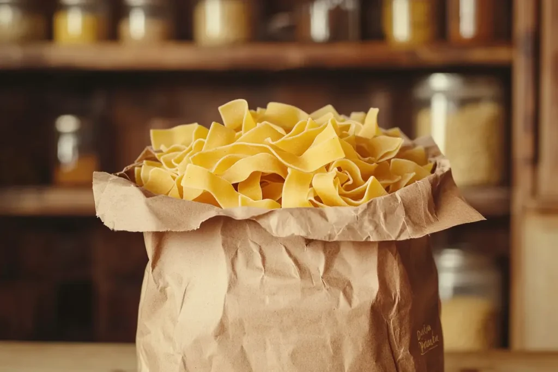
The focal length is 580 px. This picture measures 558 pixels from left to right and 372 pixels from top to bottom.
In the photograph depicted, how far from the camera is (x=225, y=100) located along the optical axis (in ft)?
4.25

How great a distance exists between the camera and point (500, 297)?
115 centimetres

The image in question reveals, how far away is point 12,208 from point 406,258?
2.95ft

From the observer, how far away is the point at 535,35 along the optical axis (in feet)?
3.34

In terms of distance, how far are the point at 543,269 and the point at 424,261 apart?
2.38 ft

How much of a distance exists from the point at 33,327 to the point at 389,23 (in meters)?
0.95

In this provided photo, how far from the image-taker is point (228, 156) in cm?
40

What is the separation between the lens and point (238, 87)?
1287 mm

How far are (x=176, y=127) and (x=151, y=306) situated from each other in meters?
0.17

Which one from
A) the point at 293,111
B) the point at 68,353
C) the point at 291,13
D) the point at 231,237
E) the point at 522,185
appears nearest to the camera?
the point at 231,237

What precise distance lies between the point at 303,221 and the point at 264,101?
3.22 ft

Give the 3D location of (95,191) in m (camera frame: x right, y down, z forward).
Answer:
(-0.12, 0.00, 0.39)

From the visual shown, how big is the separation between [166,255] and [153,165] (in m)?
0.09

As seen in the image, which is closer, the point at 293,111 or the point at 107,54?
the point at 293,111

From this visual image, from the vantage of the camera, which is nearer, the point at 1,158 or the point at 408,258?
the point at 408,258

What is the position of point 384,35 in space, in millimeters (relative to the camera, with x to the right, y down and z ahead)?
(204, -290, 1119)

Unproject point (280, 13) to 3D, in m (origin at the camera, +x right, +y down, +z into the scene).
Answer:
(0.00, -0.37, 1.26)

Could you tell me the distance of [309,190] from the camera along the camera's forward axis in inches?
14.4

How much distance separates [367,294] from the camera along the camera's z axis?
35 centimetres

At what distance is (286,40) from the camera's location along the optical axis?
1097 millimetres

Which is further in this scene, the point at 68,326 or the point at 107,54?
the point at 68,326

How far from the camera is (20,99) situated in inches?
51.4

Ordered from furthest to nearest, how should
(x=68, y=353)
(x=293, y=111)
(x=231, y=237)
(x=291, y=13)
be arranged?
(x=291, y=13), (x=68, y=353), (x=293, y=111), (x=231, y=237)
